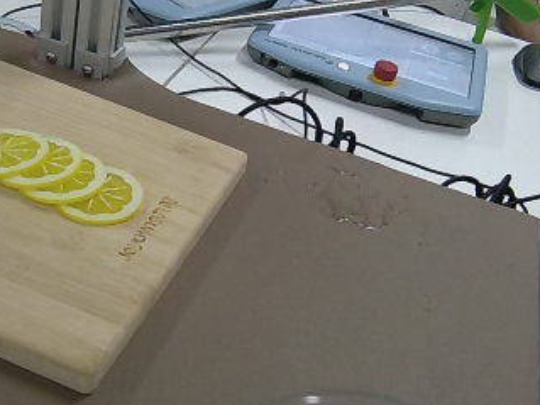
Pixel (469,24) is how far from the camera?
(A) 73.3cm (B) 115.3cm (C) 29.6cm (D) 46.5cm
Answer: (B) 115.3cm
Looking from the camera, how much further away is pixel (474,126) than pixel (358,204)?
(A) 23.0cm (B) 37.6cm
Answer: (B) 37.6cm
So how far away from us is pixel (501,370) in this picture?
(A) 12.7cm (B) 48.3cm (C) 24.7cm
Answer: (B) 48.3cm
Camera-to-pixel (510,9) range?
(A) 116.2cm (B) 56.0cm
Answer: (A) 116.2cm
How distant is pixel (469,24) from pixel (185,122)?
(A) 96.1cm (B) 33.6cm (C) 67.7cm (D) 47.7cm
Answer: (C) 67.7cm
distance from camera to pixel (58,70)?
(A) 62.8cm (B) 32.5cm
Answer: (A) 62.8cm
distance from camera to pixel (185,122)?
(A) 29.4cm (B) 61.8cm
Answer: (B) 61.8cm
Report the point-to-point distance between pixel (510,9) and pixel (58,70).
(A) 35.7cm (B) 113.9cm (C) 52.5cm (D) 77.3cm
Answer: (D) 77.3cm
